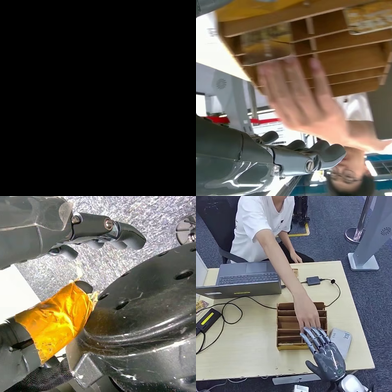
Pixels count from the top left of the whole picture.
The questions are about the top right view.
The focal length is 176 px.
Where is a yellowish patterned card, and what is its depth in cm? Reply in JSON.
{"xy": [266, 44], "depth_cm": 21.8}
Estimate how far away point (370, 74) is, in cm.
29.4
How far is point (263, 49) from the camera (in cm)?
22.1
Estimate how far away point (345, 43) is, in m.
0.232
